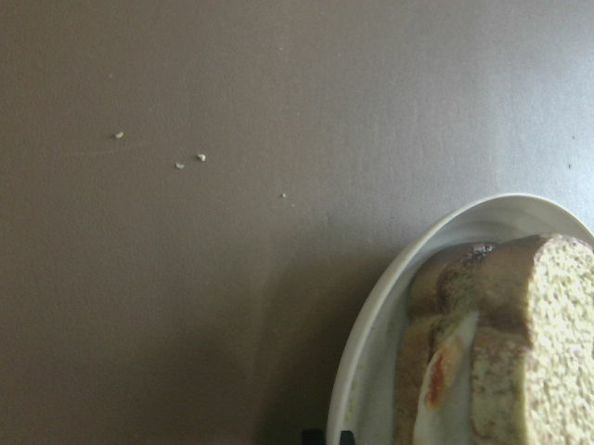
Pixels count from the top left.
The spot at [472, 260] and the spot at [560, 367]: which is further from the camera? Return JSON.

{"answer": "spot at [472, 260]"}

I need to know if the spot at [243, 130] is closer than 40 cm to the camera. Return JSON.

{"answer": true}

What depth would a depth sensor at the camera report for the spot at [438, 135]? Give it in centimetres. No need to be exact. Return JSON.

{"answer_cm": 22}

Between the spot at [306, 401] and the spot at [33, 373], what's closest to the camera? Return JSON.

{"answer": "spot at [33, 373]"}

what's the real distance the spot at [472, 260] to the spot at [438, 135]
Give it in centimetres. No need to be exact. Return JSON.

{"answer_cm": 8}

